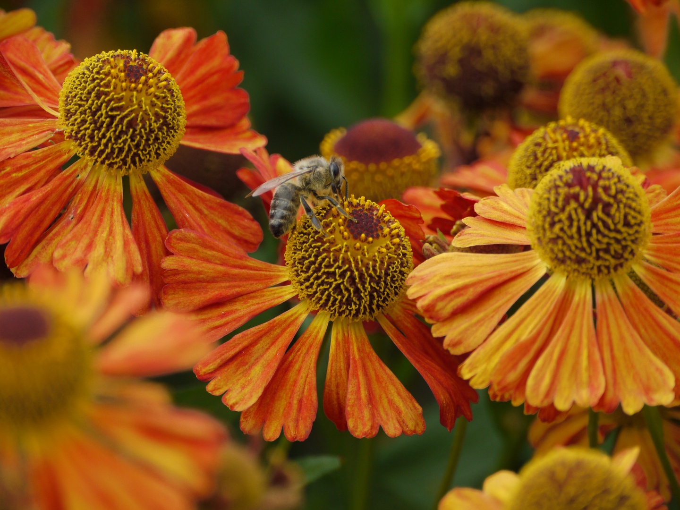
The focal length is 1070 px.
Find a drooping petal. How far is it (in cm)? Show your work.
Position in the image: (148, 234)
Edge pixels: (138, 173), (160, 305)
Apparent size = sqrt((160 - 138)**2 + (305 - 173)**2) = 134 px
Real size ~ 1.9 cm
Distance from the camera = focal length * real size / apparent size = 1070 * 1.9 / 134 = 15.2 cm
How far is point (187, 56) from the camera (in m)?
0.166
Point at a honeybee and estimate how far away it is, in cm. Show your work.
Position in the image: (303, 191)
Edge pixels: (269, 214), (343, 165)
Apparent size = sqrt((343 - 269)**2 + (214 - 165)**2) = 89 px
Real size ~ 1.3 cm
Distance from the camera = focal length * real size / apparent size = 1070 * 1.3 / 89 = 15.6 cm
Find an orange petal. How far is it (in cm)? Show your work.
Position in the image: (463, 279)
Edge pixels: (409, 296), (536, 256)
Apparent size = sqrt((536 - 409)**2 + (296 - 256)**2) = 133 px
Real size ~ 1.8 cm
Distance from the camera = focal length * real size / apparent size = 1070 * 1.8 / 133 = 14.5 cm
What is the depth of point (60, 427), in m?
0.110
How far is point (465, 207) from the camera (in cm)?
15.6
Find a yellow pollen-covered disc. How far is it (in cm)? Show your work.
Position in the image: (123, 111)
Edge pixels: (69, 75), (176, 147)
Apparent size = sqrt((176 - 69)**2 + (147 - 75)**2) = 129 px
Real size ~ 1.8 cm
Distance from the camera = focal length * real size / apparent size = 1070 * 1.8 / 129 = 14.9 cm
